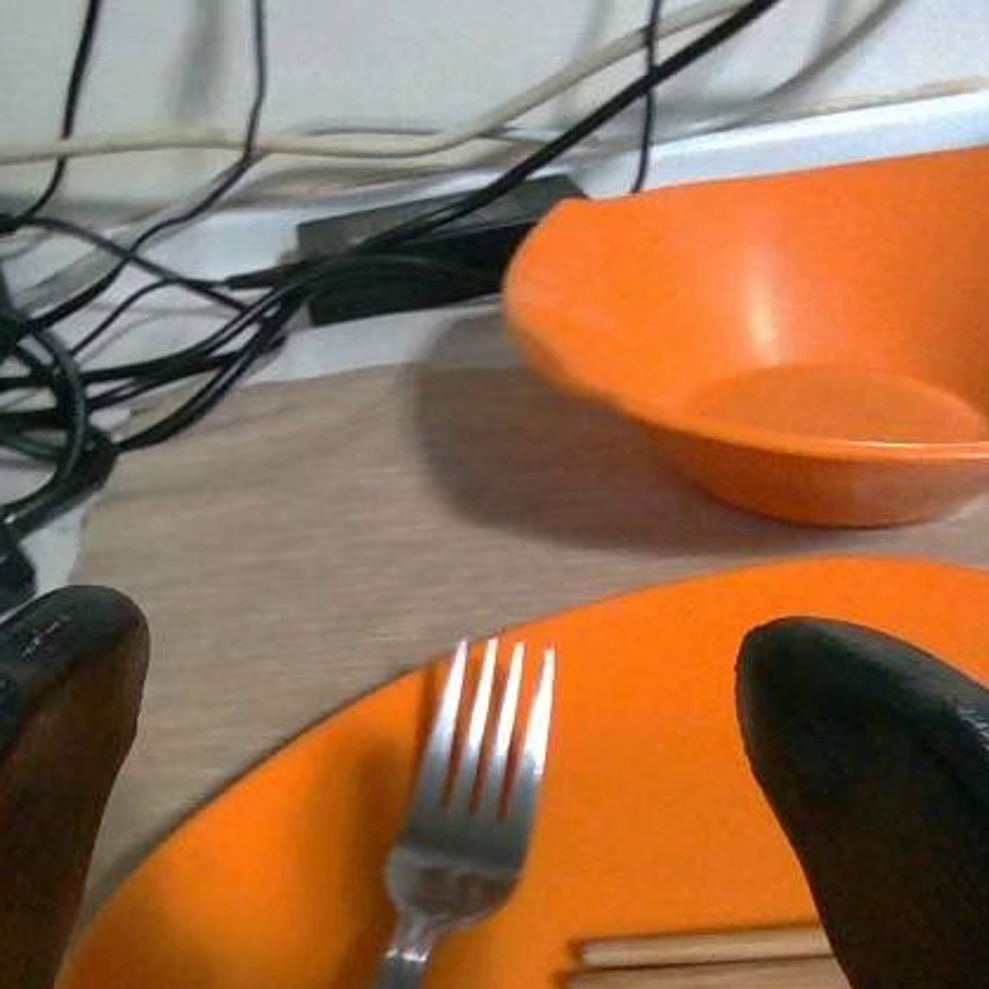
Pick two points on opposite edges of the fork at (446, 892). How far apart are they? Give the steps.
Actual size ≈ 2.1 cm
Edges: (388, 876), (497, 906)
Apparent size = √((497 - 388)² + (906 - 876)²) = 113 px
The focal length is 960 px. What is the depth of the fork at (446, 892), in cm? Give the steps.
Depth = focal length × actual size / apparent size = 960 × 2.1 / 113 = 17.8 cm
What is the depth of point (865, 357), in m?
0.32
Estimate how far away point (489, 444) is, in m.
0.32
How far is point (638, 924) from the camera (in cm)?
17.4
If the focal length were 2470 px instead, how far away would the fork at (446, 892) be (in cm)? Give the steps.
Depth = focal length × actual size / apparent size = 2470 × 2.1 / 113 = 45.9 cm
